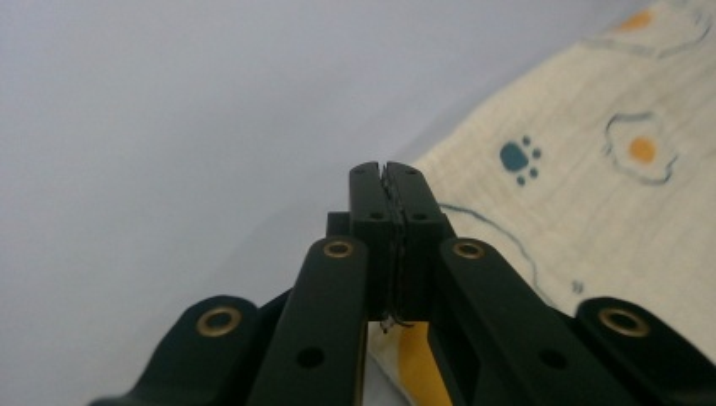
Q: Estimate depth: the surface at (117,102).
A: 5.8 inches
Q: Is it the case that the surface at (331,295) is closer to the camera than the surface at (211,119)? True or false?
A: True
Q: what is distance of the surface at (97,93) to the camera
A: 5.8 inches
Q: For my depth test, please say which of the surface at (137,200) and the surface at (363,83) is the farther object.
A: The surface at (363,83)
